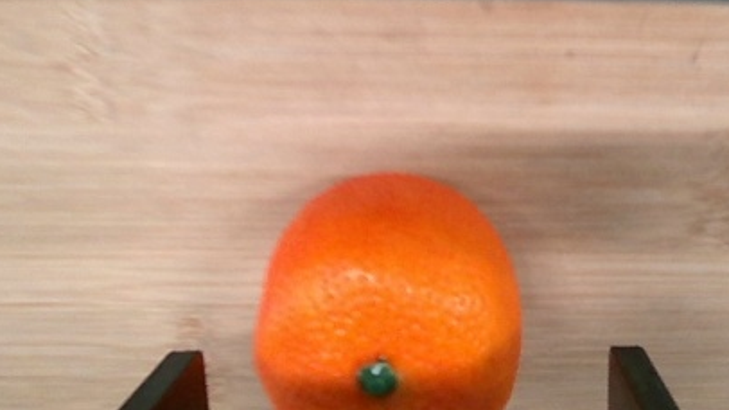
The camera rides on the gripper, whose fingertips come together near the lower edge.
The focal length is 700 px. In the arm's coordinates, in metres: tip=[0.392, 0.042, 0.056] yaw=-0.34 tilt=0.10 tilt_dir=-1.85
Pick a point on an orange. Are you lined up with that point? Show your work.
Orange: at (386, 338)
Going straight down, the gripper lands at: (410, 395)
Offset right in the image ~ -0.004 m
Offset up in the image ~ 0.021 m
Image right, in the arm's axes = (cos(yaw), sin(yaw)) = (cos(-0.34), sin(-0.34)) = (0.943, -0.333)
Image up, in the arm's axes = (-sin(yaw), cos(yaw)) = (0.333, 0.943)
Move = offset right * image right + offset up * image up = -0.004 * (0.943, -0.333) + 0.021 * (0.333, 0.943) = (0.003, 0.021) m
Goal = tip + move = (0.392, 0.042) + (0.003, 0.021) = (0.395, 0.063) m
Length of the move = sqrt(0.003**2 + 0.021**2) = 0.021 m
Lined up (within 0.02 m)? 0.021 >= 0.02, so no
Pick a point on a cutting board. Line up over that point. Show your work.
Cutting board: at (96, 160)
Going straight down, the gripper lands at: (410, 395)
Offset right in the image ~ -0.092 m
Offset up in the image ~ 0.048 m
Image right, in the arm's axes = (cos(yaw), sin(yaw)) = (cos(-0.34), sin(-0.34)) = (0.943, -0.333)
Image up, in the arm's axes = (-sin(yaw), cos(yaw)) = (0.333, 0.943)
Move = offset right * image right + offset up * image up = -0.092 * (0.943, -0.333) + 0.048 * (0.333, 0.943) = (-0.071, 0.076) m
Goal = tip + move = (0.392, 0.042) + (-0.071, 0.076) = (0.321, 0.118) m
Length of the move = sqrt((-0.071)**2 + 0.076**2) = 0.104 m
Lined up before the move (within 0.02 m)? 0.104 >= 0.02, so no
